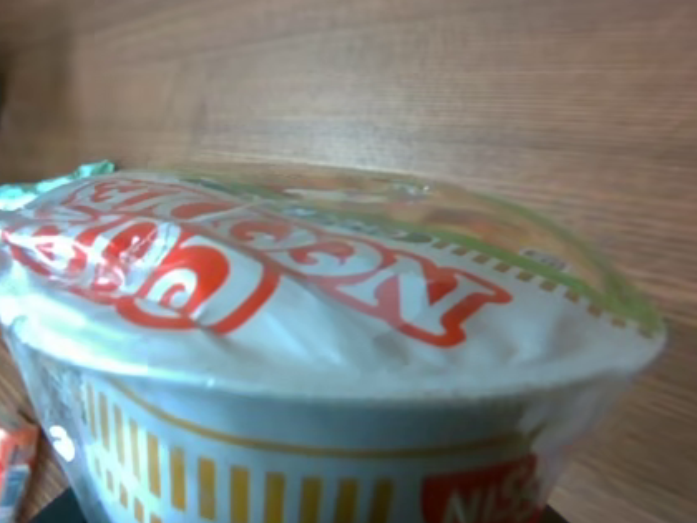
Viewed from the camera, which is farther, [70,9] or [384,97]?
[70,9]

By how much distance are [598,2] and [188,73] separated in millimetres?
247

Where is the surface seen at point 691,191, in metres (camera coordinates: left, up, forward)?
(-0.108, 0.022, 0.180)

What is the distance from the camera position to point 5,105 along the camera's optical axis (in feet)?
1.707

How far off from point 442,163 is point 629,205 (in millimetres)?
73

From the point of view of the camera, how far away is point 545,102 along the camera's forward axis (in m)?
0.213

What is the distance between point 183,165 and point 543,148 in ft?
0.704

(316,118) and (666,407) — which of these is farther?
(316,118)

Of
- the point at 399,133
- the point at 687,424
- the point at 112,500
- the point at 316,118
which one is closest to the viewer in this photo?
the point at 112,500

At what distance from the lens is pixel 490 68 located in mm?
229

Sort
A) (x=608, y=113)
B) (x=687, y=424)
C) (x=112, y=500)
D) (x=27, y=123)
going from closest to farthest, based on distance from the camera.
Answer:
(x=112, y=500)
(x=687, y=424)
(x=608, y=113)
(x=27, y=123)

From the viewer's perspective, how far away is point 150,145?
35.6 centimetres

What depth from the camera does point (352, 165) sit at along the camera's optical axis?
0.256m

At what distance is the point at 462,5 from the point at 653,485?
0.201m

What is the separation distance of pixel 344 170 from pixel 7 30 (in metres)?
0.542

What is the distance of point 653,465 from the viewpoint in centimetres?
16.7

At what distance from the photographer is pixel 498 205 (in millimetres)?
209

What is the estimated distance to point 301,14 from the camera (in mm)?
304

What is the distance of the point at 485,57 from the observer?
23.2 cm

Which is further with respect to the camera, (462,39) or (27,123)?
(27,123)

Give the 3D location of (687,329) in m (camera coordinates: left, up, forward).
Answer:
(-0.102, -0.021, 0.171)

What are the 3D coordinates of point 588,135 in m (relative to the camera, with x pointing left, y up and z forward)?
(-0.086, 0.045, 0.201)

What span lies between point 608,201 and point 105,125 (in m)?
0.353
